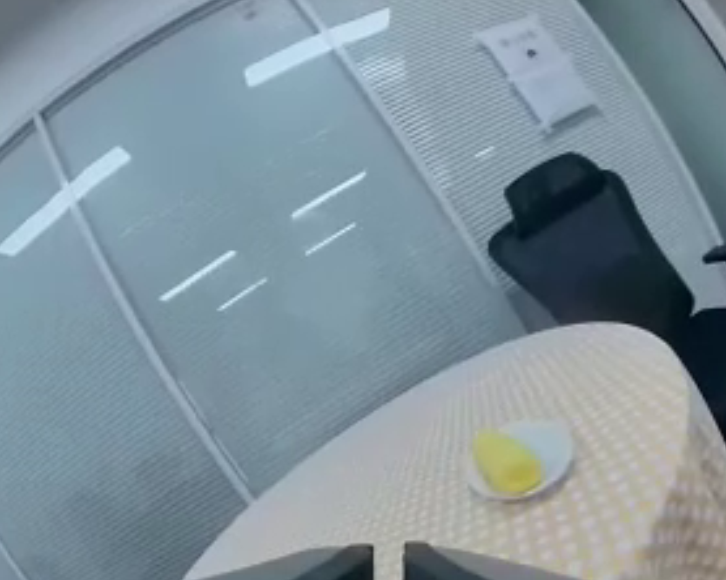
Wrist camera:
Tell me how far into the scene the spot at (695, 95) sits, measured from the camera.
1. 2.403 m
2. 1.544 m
2. 1.544 m

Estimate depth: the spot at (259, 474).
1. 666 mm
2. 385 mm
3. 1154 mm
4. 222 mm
3. 1154 mm

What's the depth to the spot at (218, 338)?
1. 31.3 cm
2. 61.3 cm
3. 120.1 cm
3. 120.1 cm

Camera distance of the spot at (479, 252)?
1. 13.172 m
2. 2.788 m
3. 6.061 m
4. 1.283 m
4. 1.283 m

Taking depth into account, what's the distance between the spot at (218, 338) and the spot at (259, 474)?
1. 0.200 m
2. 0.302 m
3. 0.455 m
3. 0.455 m

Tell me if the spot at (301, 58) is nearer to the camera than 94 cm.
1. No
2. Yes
1. No

